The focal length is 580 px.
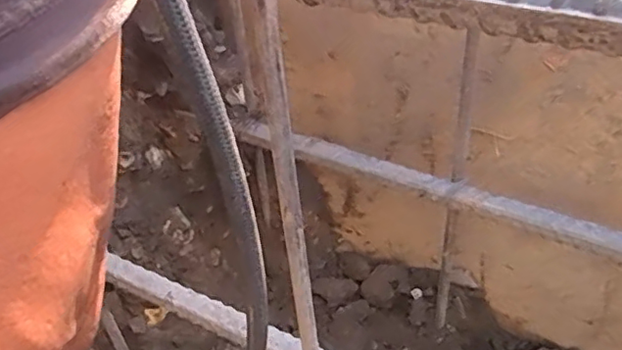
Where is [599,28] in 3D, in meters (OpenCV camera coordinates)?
(0.059, -0.029, 0.121)

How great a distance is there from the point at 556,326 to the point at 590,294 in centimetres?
4.3

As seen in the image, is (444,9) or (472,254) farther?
(472,254)

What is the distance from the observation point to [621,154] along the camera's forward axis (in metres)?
0.325

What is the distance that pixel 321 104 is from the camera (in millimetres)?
412

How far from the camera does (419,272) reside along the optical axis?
0.447 meters

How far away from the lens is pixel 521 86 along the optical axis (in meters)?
0.332

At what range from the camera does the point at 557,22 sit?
125 millimetres

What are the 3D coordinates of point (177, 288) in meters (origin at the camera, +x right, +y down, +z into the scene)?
(-0.070, 0.060, 0.297)

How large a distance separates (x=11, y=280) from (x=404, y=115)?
29.6 cm

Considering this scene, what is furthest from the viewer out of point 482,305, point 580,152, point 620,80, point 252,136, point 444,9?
point 482,305

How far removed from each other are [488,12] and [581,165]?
24.1 cm

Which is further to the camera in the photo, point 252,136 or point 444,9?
point 252,136

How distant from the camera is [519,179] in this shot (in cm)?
36.4

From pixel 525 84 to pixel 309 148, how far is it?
5.13 inches

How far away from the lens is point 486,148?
362 millimetres

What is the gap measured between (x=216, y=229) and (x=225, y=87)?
0.114 meters

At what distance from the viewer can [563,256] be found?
0.382 meters

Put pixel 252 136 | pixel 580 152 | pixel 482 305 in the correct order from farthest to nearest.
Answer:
pixel 482 305
pixel 252 136
pixel 580 152

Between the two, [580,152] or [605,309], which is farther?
[605,309]

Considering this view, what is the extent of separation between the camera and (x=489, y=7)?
13.1cm

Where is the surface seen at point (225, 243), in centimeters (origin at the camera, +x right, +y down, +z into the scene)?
(-6.7, 5.4, 44.5)

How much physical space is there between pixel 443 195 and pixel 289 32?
0.493ft
